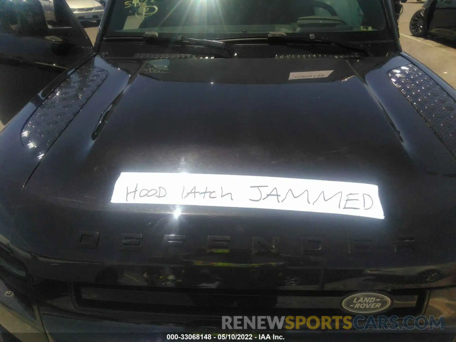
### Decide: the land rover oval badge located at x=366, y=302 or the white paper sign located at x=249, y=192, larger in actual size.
the white paper sign

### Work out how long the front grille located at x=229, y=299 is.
roughly 0.84 m

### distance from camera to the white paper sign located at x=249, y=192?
roughly 1.62 m

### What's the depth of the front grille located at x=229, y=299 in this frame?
roughly 1.59 m

